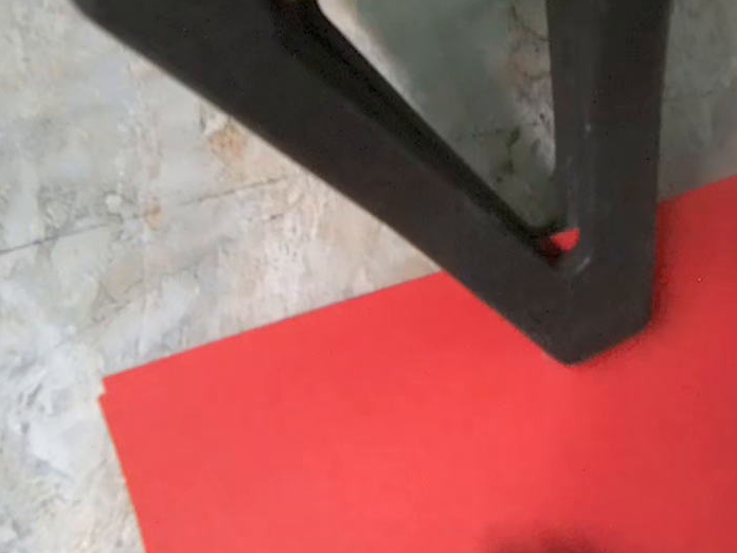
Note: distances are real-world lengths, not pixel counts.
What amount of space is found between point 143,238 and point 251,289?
0.98 inches

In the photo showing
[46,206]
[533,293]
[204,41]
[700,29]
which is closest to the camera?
[204,41]

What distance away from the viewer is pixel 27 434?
13.2cm

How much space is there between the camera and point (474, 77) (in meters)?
0.14

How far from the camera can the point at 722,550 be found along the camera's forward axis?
0.306 feet

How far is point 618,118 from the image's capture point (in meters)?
0.08

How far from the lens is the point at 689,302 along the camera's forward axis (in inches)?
4.11

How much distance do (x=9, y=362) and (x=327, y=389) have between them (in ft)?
0.20

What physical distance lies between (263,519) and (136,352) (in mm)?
40

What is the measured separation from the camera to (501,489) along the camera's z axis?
104mm

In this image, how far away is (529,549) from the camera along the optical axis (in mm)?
100

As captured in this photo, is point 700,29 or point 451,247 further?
point 700,29

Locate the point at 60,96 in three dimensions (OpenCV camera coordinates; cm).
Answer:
(-6.4, -3.6, 16.3)

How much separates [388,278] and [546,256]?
36mm

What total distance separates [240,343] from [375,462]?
2.6cm

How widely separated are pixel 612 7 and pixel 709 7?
7.0cm

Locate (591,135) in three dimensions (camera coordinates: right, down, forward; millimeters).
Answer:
(28, -16, 84)

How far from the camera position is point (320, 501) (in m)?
0.11

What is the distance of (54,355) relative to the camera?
0.14 m

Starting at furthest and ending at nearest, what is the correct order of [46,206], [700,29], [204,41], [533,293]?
[46,206] > [700,29] > [533,293] > [204,41]

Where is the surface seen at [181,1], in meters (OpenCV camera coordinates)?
(-0.017, -0.025, 0.070)

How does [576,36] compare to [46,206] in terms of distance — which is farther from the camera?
[46,206]

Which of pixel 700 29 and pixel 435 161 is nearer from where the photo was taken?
pixel 435 161
